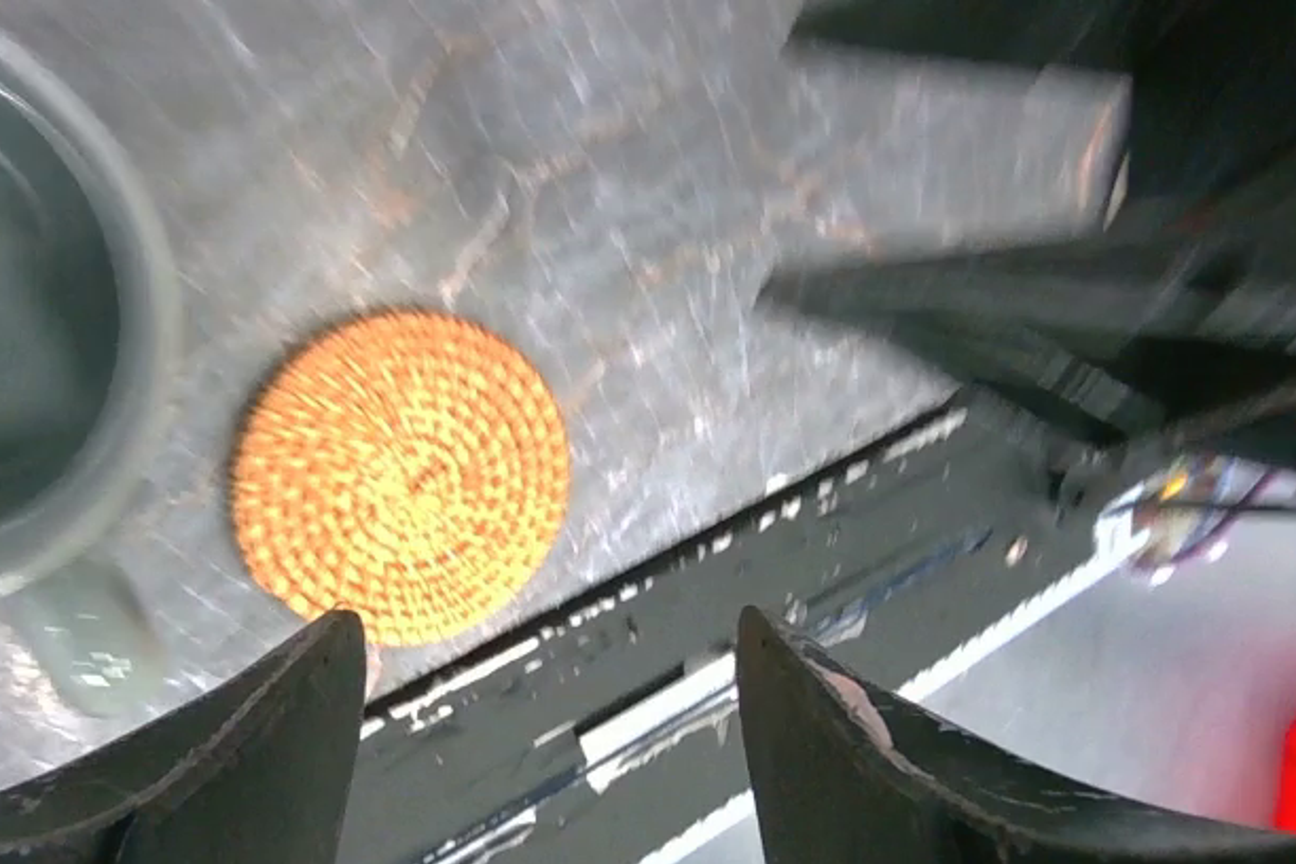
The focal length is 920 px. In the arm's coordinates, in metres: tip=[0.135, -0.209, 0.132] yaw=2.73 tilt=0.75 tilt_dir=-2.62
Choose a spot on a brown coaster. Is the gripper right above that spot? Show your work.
Brown coaster: at (403, 445)
Going straight down, the gripper lands at: (339, 465)
Offset right in the picture ≈ 0.019 m
Offset up in the picture ≈ 0.004 m
Picture right, in the arm's axes = (cos(yaw), sin(yaw)) = (cos(2.73), sin(2.73)) = (-0.916, 0.400)
Picture up, in the arm's axes = (-sin(yaw), cos(yaw)) = (-0.400, -0.916)
Move = offset right · picture right + offset up · picture up = 0.019 · (-0.916, 0.400) + 0.004 · (-0.400, -0.916) = (-0.019, 0.004) m
Goal = tip + move = (0.135, -0.209) + (-0.019, 0.004) = (0.116, -0.205) m
Length of the move = √((-0.019)² + 0.004²) = 0.019 m
Lined up (within 0.02 m)? 0.019 < 0.02, so yes
